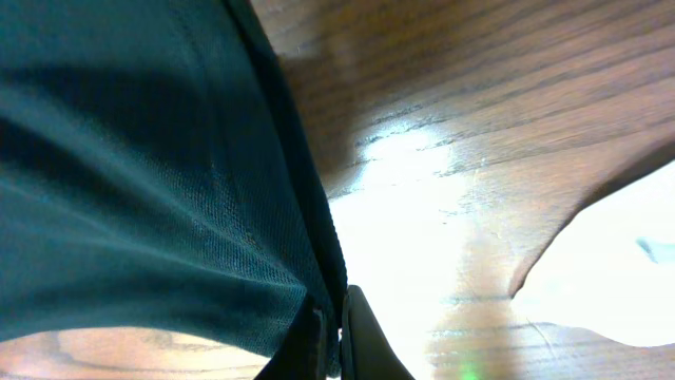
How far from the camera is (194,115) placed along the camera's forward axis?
12.2cm

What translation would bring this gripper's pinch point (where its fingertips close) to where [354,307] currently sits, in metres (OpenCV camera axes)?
(0.005, -0.008, -0.017)

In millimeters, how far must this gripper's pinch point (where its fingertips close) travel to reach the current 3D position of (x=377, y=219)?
50

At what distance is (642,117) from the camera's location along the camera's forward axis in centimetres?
10.1

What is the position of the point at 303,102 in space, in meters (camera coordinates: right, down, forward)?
(-0.010, -0.028, 0.114)

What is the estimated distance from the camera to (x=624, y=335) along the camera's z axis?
0.449 ft

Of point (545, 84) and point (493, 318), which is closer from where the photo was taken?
point (545, 84)

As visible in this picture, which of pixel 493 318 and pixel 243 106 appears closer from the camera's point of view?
pixel 243 106

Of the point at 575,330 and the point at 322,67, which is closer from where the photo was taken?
the point at 322,67

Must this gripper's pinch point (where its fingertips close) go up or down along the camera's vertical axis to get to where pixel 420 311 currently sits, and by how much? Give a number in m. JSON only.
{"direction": "down", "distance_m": 0.024}

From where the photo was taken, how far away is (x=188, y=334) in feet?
0.632

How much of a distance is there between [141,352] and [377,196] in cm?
19.6

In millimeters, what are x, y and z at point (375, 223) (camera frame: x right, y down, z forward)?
(17, 14, 137)

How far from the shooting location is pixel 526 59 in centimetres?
9.7

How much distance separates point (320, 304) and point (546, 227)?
0.096 meters

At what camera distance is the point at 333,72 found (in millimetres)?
107

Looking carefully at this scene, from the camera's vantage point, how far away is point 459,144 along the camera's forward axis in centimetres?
11.4

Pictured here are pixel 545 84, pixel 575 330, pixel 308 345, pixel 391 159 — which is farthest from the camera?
pixel 575 330

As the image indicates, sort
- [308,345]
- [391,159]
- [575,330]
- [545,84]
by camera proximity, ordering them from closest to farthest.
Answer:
[308,345] < [545,84] < [391,159] < [575,330]

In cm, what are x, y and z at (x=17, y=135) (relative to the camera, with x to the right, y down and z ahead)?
(-12.9, -2.1, 13.8)

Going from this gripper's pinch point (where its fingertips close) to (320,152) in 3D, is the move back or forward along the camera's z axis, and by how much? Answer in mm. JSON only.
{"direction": "forward", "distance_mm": 28}

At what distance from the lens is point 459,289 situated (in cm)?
15.0

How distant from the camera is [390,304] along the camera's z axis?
0.530 ft

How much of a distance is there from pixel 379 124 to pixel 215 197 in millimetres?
68

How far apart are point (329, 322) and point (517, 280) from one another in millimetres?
106

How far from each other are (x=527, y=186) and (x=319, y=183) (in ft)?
0.243

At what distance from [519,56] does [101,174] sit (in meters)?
0.159
